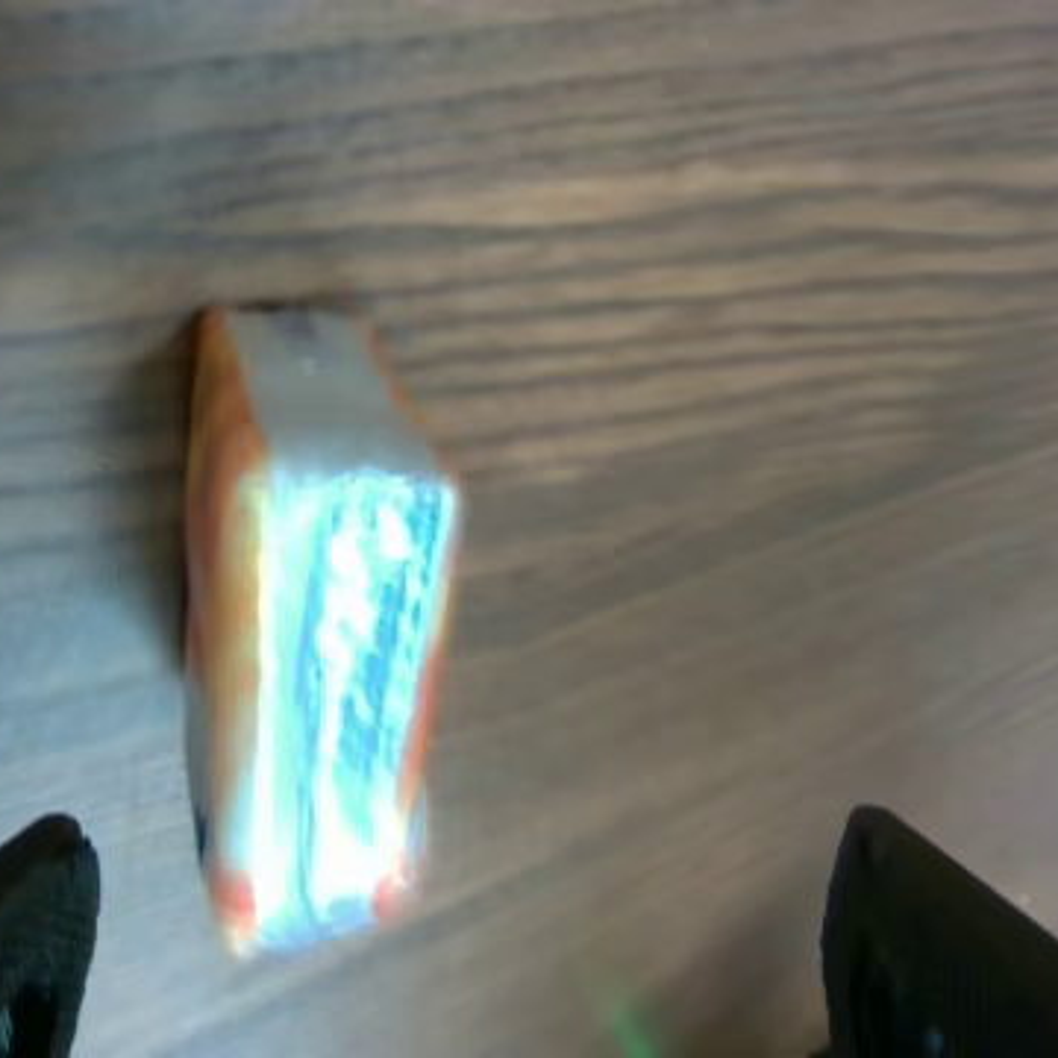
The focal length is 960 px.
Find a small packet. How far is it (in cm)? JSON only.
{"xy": [318, 483], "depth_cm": 9.6}
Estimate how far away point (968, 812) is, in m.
0.335
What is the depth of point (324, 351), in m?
0.126
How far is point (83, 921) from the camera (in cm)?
9.0
